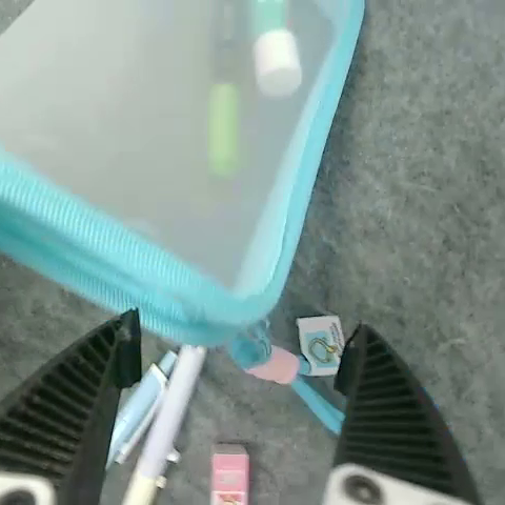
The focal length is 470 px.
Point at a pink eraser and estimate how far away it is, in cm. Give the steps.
Location: (228, 468)
Edges: (211, 473), (249, 473)
Apparent span = 249 − 211 = 38 px
Actual span ≈ 1.8 cm
Depth = focal length × actual span / apparent span = 470 × 1.8 / 38 = 22.3 cm
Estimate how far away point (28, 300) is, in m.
0.238
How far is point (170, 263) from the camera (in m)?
0.147
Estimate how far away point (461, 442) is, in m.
0.244
